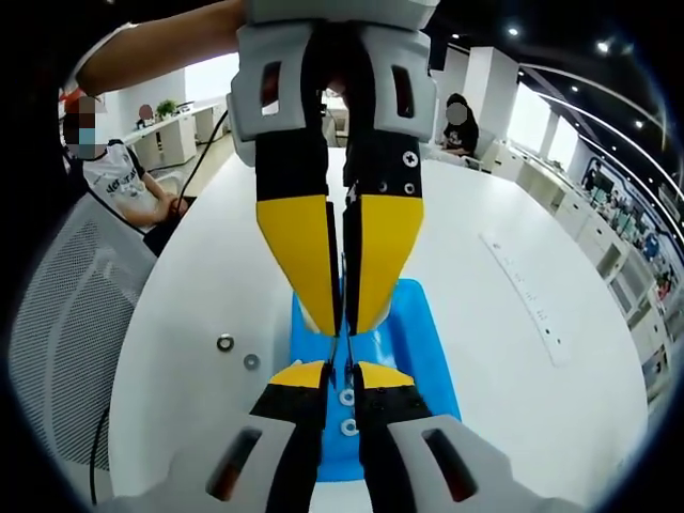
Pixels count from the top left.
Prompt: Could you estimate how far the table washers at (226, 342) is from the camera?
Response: The depth is 19.8 centimetres.

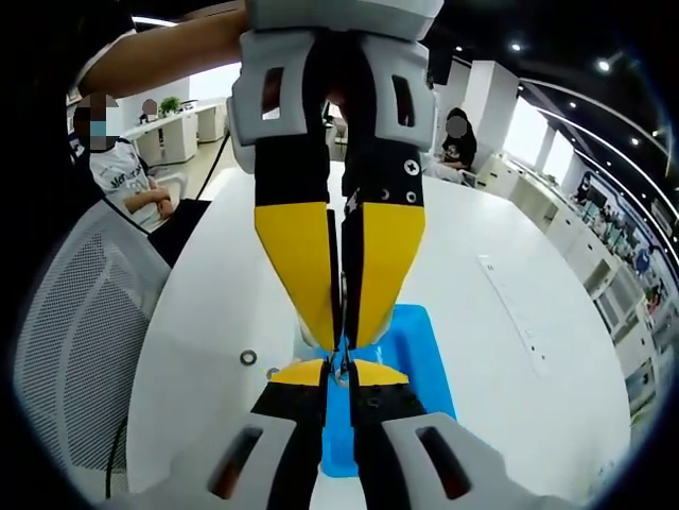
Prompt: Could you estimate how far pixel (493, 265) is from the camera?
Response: The depth is 42.0 centimetres.

